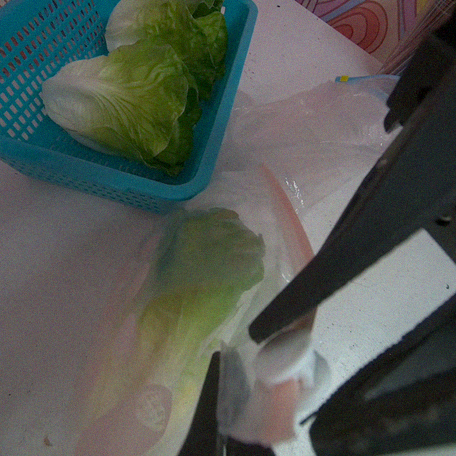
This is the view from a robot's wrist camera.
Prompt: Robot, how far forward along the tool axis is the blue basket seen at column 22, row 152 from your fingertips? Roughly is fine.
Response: 148 millimetres

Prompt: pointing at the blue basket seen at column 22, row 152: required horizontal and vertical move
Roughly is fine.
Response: left 163 millimetres; up 43 millimetres

